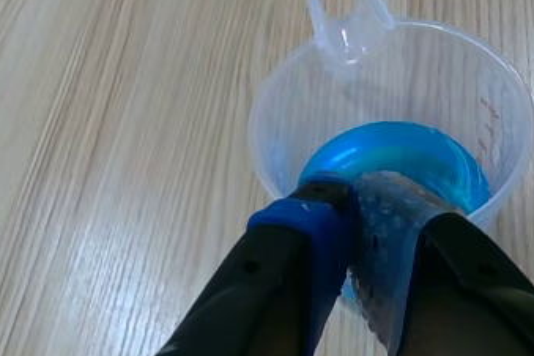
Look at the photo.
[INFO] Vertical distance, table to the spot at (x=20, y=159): 0.0 cm.
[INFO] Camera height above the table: 25.0 cm.
